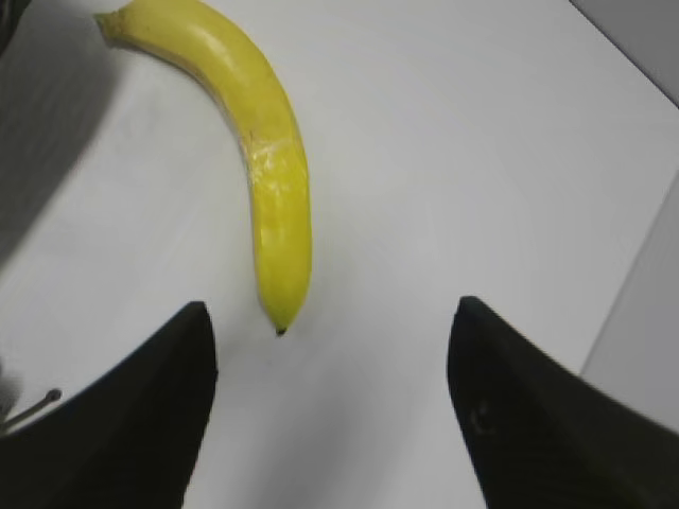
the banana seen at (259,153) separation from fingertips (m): 0.172
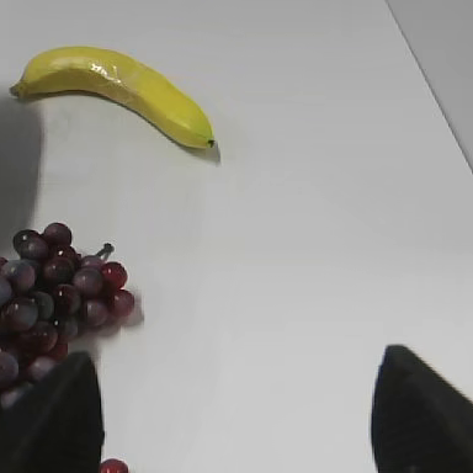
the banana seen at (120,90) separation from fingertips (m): 0.443
